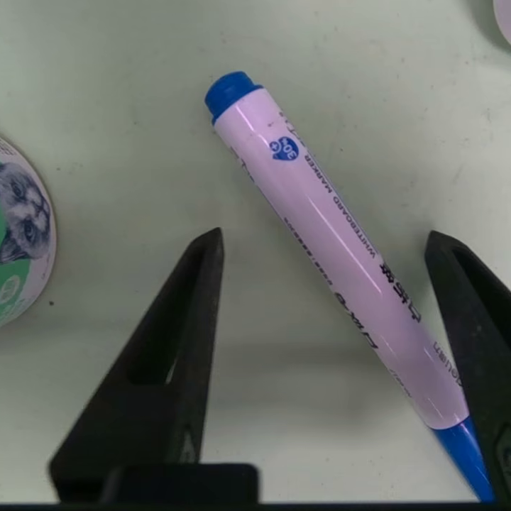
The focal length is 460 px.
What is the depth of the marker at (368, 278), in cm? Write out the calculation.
Real size ≈ 1.5 cm
Edge pixels: (338, 300), (386, 266)
Apparent size = √((386 − 338)² + (300 − 266)²) = 59 px
Depth = focal length × real size / apparent size = 460 × 1.5 / 59 = 11.7 cm
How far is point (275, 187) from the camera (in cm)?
11.4
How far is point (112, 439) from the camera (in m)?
0.07
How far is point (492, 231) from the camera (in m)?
0.13
